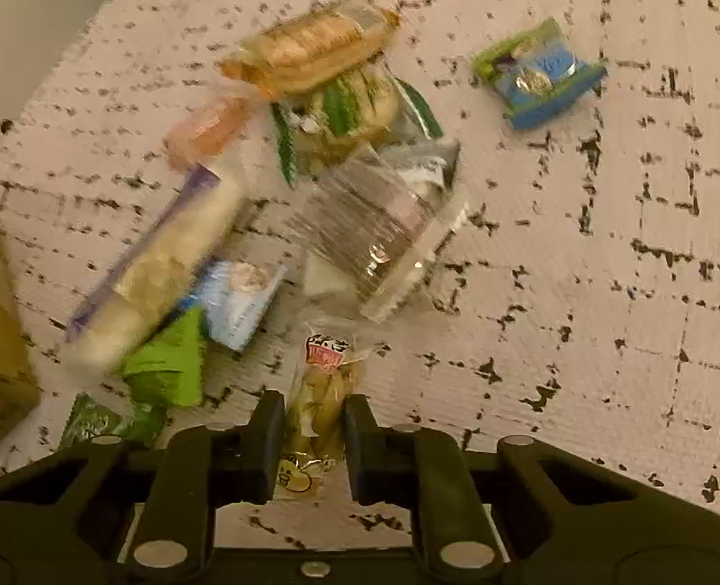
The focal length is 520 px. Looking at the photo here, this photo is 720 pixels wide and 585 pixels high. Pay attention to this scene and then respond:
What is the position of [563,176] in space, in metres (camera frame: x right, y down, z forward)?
(0.084, -0.046, 0.199)

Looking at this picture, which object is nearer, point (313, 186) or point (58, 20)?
point (313, 186)

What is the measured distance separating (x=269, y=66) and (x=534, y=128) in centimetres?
13.4

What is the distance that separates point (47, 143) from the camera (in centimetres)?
36.0

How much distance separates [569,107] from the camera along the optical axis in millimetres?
212

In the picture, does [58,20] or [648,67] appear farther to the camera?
[58,20]

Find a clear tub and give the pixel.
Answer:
(378, 230)

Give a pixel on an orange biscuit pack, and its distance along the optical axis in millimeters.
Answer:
(308, 48), 247 millimeters

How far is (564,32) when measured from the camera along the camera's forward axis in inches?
9.29

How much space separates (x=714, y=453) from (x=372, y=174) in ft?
0.504

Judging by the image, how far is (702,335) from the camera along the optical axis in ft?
0.507

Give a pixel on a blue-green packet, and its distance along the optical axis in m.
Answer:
(539, 71), 0.201 m

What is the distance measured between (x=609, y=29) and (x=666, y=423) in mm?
197

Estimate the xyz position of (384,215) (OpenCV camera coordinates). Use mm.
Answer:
(8, -26, 172)

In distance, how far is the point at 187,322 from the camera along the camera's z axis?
0.695 ft

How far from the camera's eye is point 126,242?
283 millimetres

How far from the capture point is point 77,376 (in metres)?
0.253

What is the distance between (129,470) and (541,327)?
14.3 centimetres

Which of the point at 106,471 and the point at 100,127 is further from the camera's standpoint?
the point at 100,127

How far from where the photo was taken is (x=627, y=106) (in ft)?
0.663
